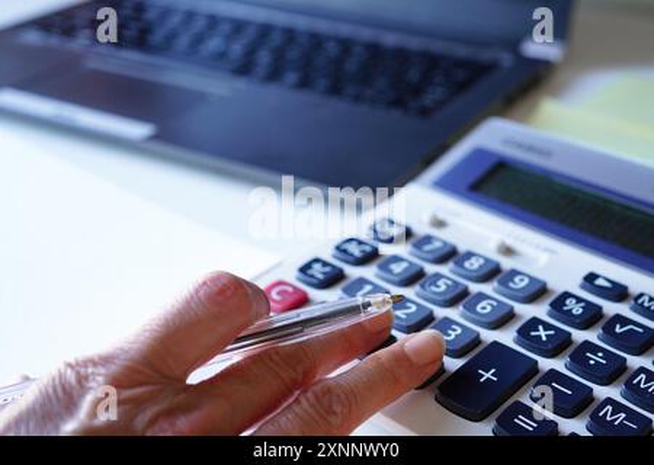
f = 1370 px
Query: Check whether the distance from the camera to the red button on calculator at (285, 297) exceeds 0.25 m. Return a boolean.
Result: True
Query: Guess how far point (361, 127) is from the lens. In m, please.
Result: Approximately 0.454 m
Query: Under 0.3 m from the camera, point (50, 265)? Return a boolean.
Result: False
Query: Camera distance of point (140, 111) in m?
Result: Approximately 0.470 m
